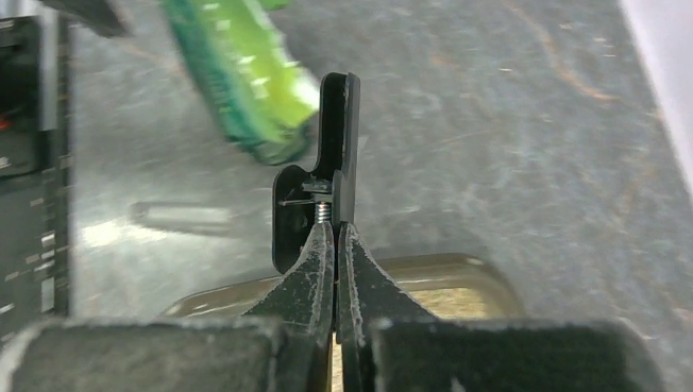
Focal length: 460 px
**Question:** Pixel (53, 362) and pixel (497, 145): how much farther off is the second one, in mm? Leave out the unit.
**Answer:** 508

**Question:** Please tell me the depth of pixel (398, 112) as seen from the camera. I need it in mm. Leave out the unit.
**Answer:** 545

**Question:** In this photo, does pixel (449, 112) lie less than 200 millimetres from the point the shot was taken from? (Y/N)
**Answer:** N

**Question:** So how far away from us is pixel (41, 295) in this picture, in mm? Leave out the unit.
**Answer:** 475

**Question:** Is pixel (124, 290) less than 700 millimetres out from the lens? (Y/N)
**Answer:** Y

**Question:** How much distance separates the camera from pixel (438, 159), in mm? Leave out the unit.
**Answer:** 532

